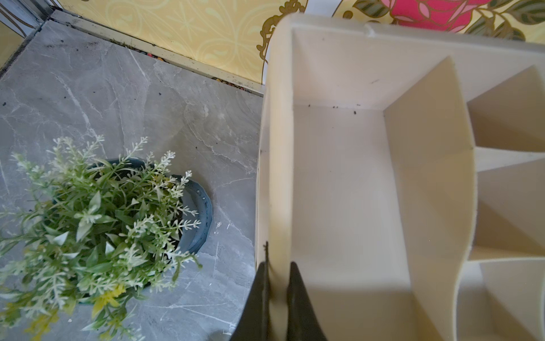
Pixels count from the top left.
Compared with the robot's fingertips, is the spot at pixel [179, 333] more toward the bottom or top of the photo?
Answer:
bottom
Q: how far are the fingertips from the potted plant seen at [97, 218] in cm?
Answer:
13.1 cm
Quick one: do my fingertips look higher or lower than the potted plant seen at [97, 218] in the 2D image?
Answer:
lower
